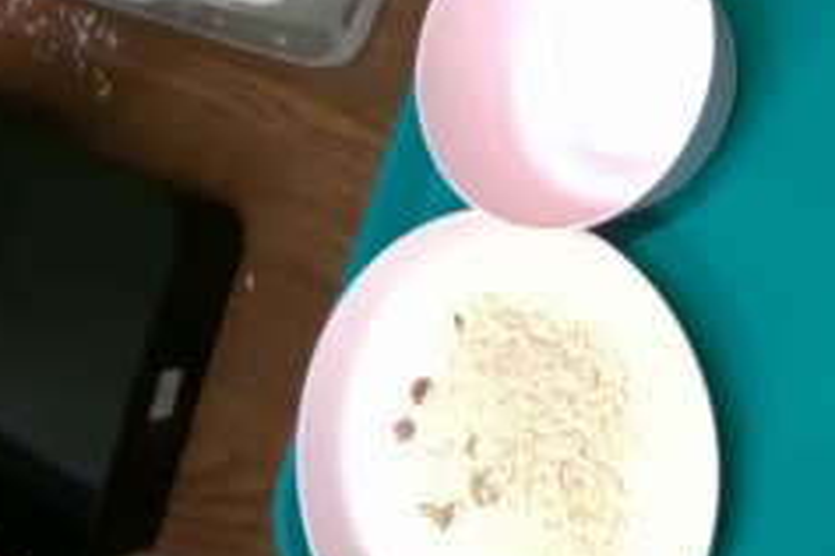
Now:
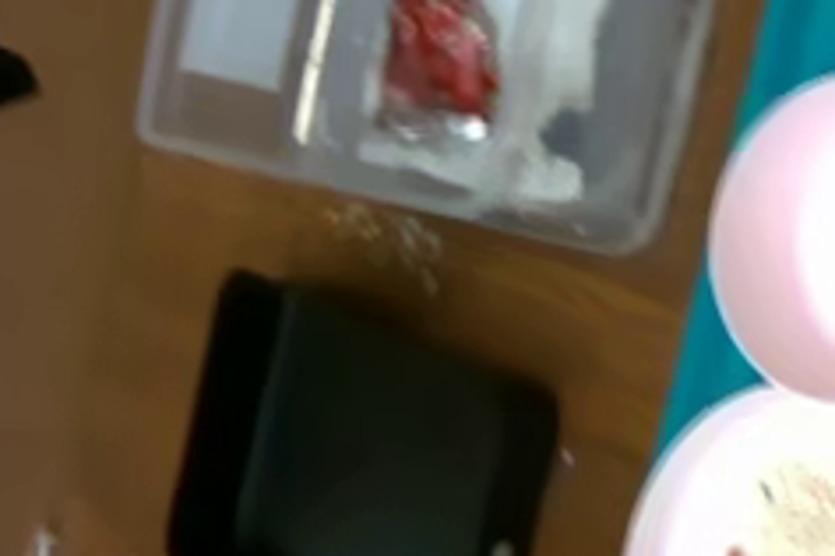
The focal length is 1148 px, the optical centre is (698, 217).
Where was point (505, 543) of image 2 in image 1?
[174, 369]
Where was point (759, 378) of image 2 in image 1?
[459, 202]
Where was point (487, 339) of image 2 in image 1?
[167, 151]
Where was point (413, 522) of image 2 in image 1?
[70, 346]
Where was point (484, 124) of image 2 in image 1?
out of view
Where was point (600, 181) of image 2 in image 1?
out of view
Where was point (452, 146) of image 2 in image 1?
out of view
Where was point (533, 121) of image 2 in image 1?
out of view
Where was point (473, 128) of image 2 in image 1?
out of view
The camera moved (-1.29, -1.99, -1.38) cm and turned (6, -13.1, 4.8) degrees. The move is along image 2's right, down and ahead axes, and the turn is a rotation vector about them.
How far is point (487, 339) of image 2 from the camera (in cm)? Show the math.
Same point in image 1: (167, 151)
Lens distortion: small
Corrected for the turn = (167, 151) rotated by (-6, 13.1, -4.8) degrees = (461, 303)
Disparity in y = 303 - 339 = -36 px
Pixels from centre = 303 - 217 = 86 px
Depth = (focal length × move down - pixels from centre × move ahead) / disparity = (1148 × (-1.99) - 86 × (-1.38)) / (-36) = (-2284.52 - (-118.68)) / (-36) = -2165.84 / (-36) = 60.2 cm
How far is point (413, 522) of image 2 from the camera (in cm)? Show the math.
Same point in image 1: (70, 346)
Lens distortion: small
Corrected for the turn = (70, 346) rotated by (-6, 13.1, -4.8) degrees = (386, 491)
Disparity in y = 491 - 522 = -31 px
Pixels from centre = 491 - 217 = 274 px
Depth = (focal length × move down - pixels from centre × move ahead) / disparity = (1148 × (-1.99) - 274 × (-1.38)) / (-31) = (-2284.52 - (-378.12)) / (-31) = -1906.4 / (-31) = 61.5 cm
